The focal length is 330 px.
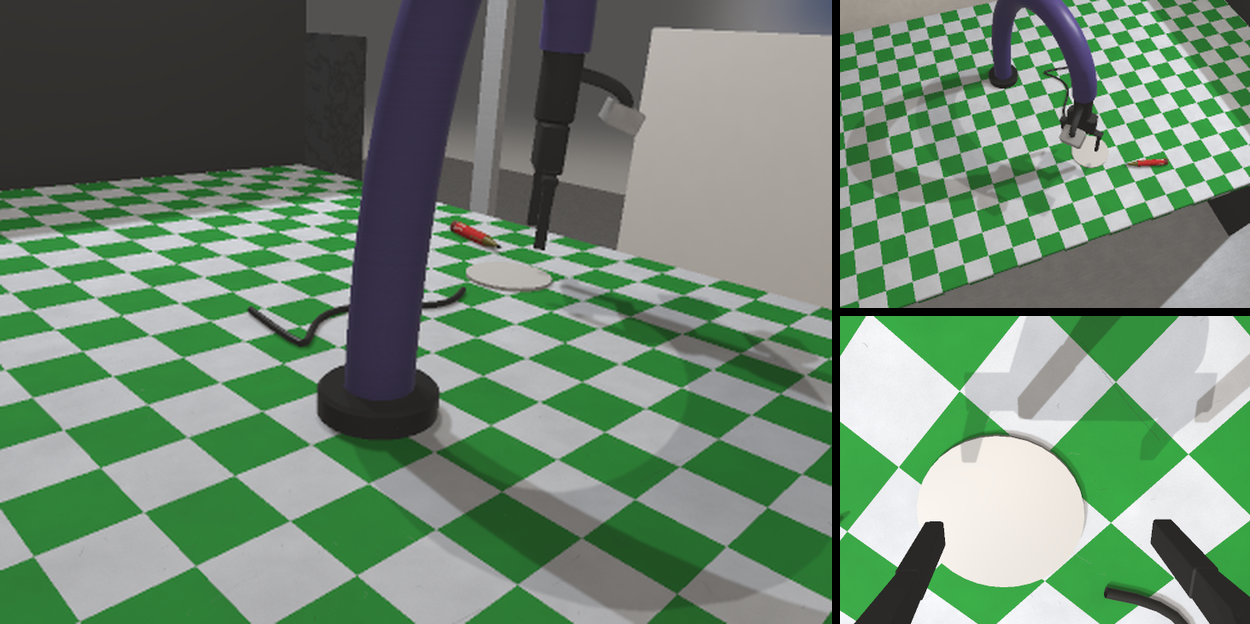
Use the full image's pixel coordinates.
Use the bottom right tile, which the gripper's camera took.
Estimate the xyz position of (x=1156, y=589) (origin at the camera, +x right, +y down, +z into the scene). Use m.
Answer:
(0.072, 0.077, 0.220)

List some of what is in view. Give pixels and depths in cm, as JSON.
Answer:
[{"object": "coaster", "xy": [1002, 509], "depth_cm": 19.3}]

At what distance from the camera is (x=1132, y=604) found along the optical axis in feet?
0.709

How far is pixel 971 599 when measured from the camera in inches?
8.65

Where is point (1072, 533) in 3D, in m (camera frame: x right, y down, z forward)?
(0.016, 0.038, 0.200)

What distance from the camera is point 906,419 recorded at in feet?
0.583

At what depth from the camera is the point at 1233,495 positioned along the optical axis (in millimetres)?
199

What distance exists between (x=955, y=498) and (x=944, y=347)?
8.3 cm

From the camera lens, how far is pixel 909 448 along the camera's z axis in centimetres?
18.3

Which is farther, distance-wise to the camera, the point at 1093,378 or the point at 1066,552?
the point at 1066,552

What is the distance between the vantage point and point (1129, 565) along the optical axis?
213 millimetres

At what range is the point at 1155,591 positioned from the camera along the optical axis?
0.221 m

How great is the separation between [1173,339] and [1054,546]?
130mm

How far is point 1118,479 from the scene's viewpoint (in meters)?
0.193

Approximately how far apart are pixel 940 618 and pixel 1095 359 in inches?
7.68

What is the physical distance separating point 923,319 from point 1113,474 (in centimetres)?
13.1

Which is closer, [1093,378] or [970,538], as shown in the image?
[1093,378]
